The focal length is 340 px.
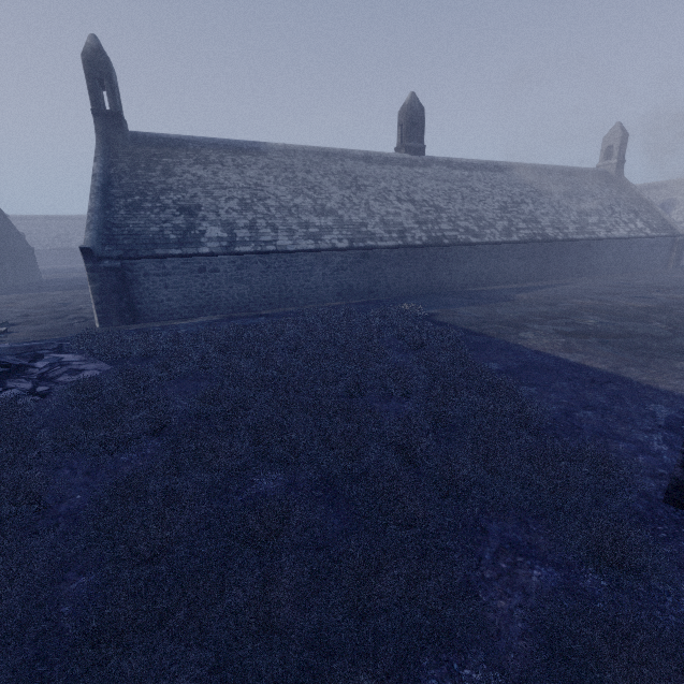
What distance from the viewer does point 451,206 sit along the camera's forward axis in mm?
22976

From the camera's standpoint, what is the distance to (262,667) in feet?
8.33

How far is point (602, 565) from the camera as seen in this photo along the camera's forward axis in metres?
3.31

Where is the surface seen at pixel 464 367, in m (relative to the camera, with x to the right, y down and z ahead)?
(2.84, 0.60, 7.98)

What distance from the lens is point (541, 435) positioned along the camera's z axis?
5463 millimetres

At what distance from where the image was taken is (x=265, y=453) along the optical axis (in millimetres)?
5116

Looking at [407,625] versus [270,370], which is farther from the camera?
[270,370]

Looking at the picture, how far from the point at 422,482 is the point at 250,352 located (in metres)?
5.96

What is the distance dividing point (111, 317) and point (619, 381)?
17.6m

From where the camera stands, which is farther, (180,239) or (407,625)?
(180,239)

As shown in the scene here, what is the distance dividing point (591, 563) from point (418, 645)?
219 cm

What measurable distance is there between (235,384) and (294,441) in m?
2.67

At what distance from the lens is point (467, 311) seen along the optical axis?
1554 centimetres

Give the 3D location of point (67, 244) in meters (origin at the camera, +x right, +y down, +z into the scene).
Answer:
(-50.59, -17.97, 63.26)

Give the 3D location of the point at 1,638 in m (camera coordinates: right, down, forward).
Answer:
(-2.79, 2.42, 2.81)

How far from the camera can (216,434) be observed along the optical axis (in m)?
5.69

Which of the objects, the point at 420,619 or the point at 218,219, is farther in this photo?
the point at 218,219

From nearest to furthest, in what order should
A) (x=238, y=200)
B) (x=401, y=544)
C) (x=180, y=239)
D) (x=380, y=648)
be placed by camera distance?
(x=380, y=648)
(x=401, y=544)
(x=180, y=239)
(x=238, y=200)

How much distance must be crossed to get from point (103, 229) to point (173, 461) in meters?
14.0

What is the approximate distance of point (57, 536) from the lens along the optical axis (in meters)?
3.91

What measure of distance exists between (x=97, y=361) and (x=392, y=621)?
10.8 m

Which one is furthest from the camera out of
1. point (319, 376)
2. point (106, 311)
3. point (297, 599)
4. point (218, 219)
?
point (218, 219)

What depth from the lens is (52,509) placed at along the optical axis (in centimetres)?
453
